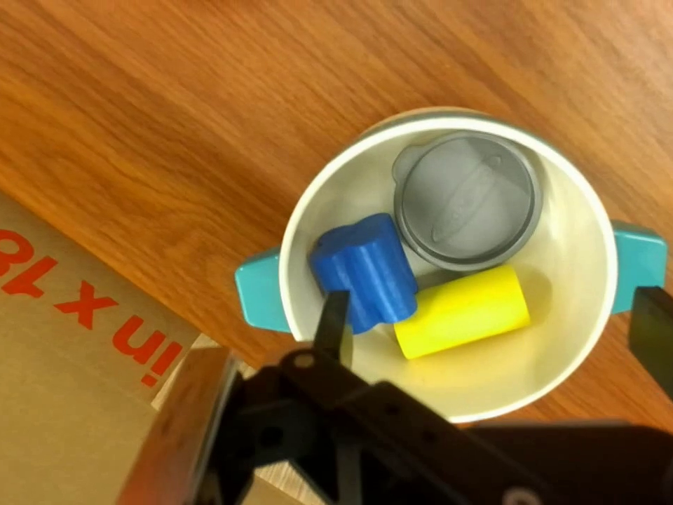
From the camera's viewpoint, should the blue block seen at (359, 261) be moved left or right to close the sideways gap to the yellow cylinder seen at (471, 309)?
right
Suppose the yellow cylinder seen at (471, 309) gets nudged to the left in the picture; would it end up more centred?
yes
